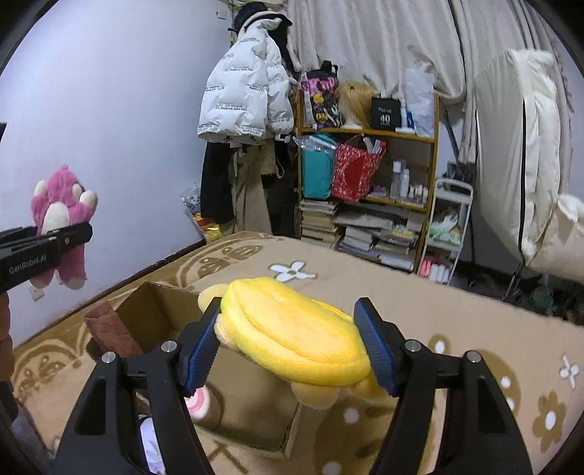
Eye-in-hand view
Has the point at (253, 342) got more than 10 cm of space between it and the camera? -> no
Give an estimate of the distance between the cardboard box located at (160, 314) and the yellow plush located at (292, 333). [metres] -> about 0.308 m
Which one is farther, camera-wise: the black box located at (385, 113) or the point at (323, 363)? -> the black box located at (385, 113)
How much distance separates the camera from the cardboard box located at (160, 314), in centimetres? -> about 29.9 cm
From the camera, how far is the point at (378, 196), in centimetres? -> about 103.7 cm
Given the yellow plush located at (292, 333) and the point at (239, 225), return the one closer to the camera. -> the yellow plush located at (292, 333)
